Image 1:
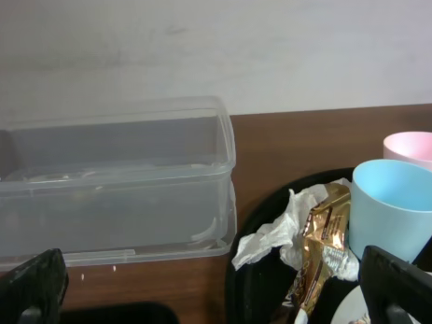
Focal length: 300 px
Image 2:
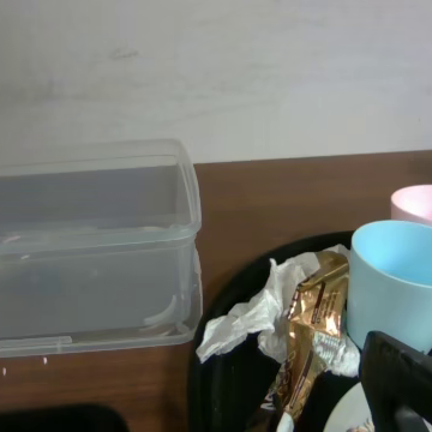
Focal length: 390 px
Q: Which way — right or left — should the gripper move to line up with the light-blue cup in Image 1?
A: right
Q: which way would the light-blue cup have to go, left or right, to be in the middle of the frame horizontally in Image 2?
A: left
